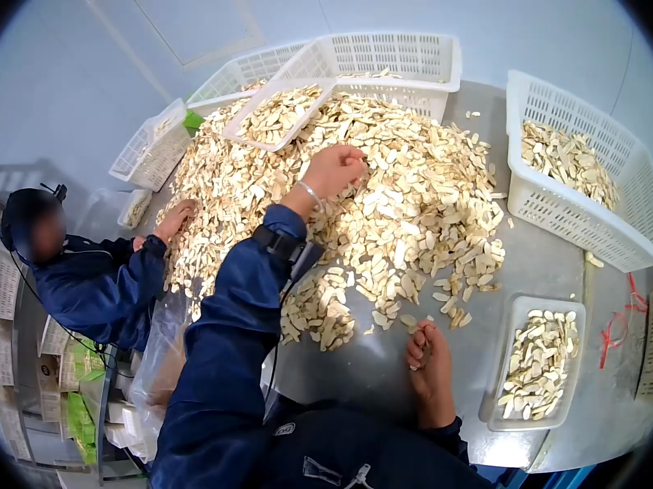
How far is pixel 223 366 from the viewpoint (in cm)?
23.4

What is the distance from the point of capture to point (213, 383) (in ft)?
0.70

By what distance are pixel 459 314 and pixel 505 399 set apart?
0.681 ft

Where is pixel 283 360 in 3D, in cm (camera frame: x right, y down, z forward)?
(-9.2, 25.1, 49.1)

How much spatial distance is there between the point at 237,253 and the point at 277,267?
0.06 m

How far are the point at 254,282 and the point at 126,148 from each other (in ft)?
5.21

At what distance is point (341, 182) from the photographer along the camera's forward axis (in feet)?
1.24

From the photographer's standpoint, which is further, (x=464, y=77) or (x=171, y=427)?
(x=464, y=77)

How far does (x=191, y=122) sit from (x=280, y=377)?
1210 mm

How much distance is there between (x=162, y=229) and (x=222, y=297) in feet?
1.81

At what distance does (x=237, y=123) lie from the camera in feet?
1.85

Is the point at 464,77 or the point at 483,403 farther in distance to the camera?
the point at 464,77

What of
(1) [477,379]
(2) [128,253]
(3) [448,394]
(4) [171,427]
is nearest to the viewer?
(4) [171,427]

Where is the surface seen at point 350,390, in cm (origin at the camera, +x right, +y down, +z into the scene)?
(4.7, 28.1, 42.1)

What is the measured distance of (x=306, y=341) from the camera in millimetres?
491

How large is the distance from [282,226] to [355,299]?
0.777 feet

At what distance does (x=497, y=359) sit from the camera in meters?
0.37

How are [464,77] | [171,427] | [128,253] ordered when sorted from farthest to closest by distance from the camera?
1. [128,253]
2. [464,77]
3. [171,427]

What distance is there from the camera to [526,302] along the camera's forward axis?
356 millimetres

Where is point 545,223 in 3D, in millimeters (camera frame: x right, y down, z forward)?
(491, -44, 395)

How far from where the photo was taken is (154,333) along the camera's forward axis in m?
0.69

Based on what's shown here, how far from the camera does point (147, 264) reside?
24.46 inches
